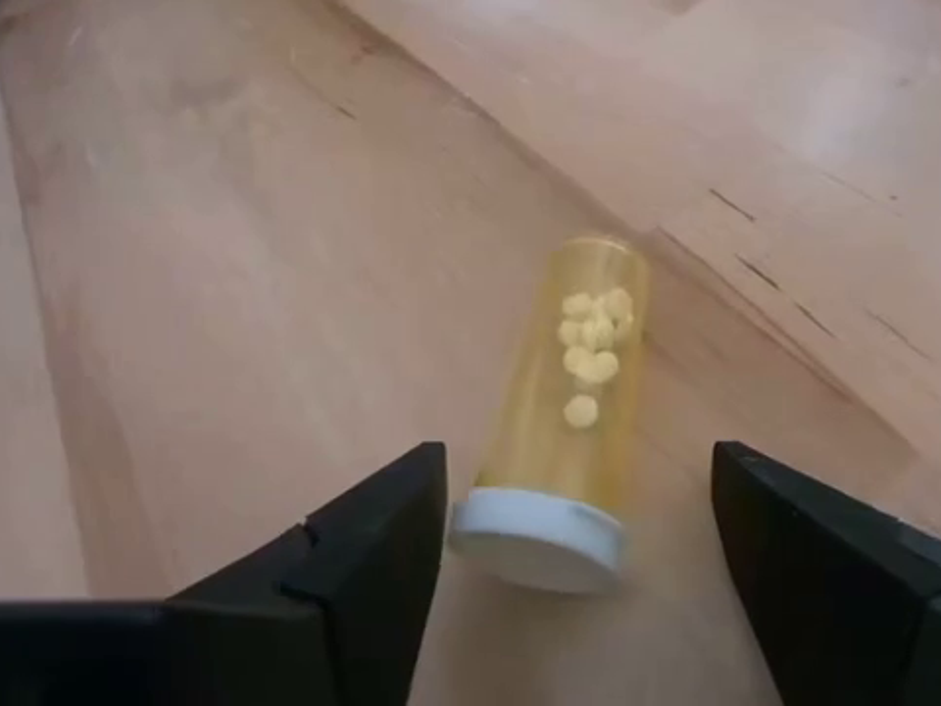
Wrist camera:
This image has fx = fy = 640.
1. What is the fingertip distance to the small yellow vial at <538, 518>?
27 millimeters, roughly.
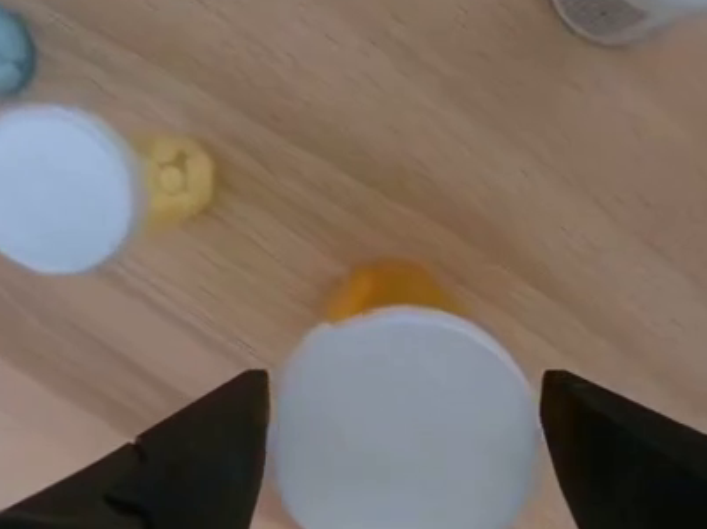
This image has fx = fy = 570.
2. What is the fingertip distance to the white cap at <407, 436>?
17 millimeters, roughly.
